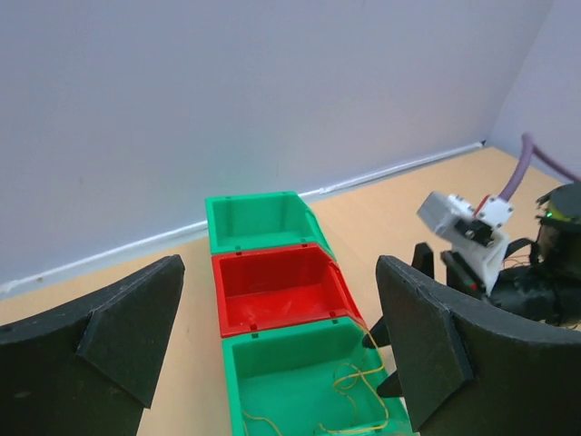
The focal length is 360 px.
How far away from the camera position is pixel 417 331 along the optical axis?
0.106 meters

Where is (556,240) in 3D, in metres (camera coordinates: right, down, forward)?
(0.196, 0.013, 0.261)

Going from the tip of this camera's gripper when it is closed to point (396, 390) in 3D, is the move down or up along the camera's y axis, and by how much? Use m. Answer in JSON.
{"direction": "down", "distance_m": 0.124}

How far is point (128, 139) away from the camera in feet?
1.541

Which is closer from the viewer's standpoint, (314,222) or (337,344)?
(337,344)

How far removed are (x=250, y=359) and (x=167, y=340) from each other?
10.41 inches

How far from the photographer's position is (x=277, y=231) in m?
0.609

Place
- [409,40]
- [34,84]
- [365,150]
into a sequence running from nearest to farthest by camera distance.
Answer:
[34,84], [409,40], [365,150]

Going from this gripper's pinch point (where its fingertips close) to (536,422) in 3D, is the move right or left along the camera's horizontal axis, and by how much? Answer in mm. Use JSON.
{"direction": "right", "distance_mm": 47}

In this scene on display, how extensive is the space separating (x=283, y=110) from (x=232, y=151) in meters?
0.105

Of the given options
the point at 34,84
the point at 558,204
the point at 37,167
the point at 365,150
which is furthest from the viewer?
the point at 365,150

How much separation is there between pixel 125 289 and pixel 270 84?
486mm

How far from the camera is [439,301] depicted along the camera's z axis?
0.093 m

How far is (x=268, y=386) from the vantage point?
39.8cm

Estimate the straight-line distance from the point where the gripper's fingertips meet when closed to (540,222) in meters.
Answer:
0.232

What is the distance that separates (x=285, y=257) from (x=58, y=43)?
0.349 metres

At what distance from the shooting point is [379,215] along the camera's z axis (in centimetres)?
66.7

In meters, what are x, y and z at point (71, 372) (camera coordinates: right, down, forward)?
(-0.048, 0.033, 0.076)

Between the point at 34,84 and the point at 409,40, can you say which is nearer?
the point at 34,84

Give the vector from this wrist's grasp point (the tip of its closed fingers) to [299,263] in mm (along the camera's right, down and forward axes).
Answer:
(14, 39, 335)

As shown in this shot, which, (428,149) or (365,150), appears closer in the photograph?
(365,150)

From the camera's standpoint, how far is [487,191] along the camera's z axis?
76.9 centimetres

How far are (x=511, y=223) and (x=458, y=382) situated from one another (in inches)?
28.25

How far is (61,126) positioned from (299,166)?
37.8 cm

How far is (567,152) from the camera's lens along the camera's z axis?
82.6 cm

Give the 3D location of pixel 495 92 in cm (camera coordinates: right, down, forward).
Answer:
(49.8, -32.2, 86.6)

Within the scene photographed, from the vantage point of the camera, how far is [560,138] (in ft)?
2.720
